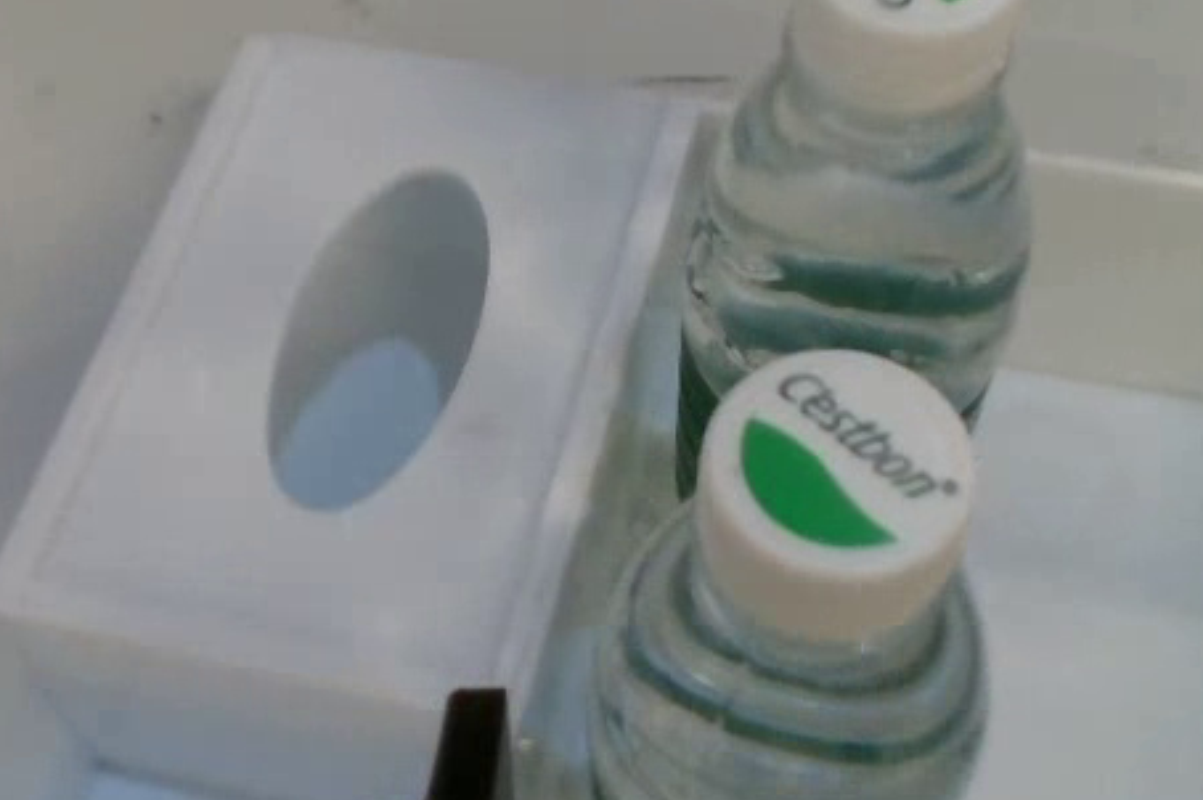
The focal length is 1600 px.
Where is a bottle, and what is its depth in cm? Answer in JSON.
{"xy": [790, 695], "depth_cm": 20.1}
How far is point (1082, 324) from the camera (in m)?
0.39
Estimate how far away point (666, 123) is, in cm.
35.6
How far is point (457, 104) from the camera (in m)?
0.36
